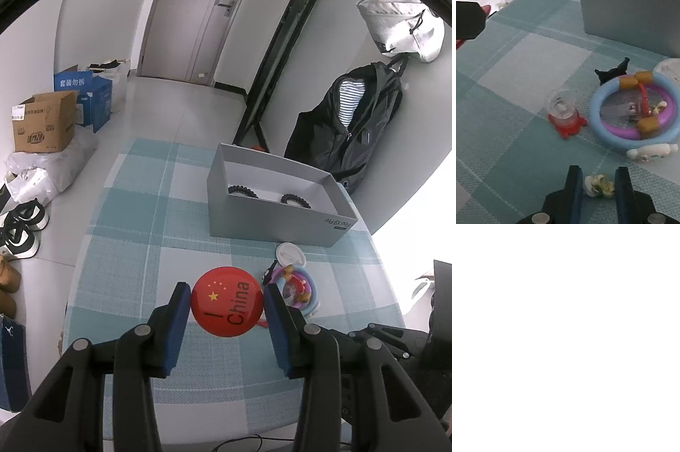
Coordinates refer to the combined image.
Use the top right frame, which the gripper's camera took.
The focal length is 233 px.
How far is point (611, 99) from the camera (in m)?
0.145
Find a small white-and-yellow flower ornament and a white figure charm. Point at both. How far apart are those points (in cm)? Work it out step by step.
Small white-and-yellow flower ornament: pixel (599, 185), depth ≈ 12.1 cm
White figure charm: pixel (652, 152), depth ≈ 12.2 cm
Offset across the image ≈ 3.3 cm
Depth offset = 12.2 - 12.1 = 0.1 cm
Straight-line distance = √(offset across the image² + depth offset²) = √(3.3² + 0.1²) = 3.3 cm
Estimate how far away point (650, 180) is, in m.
0.127
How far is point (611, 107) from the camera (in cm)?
14.3
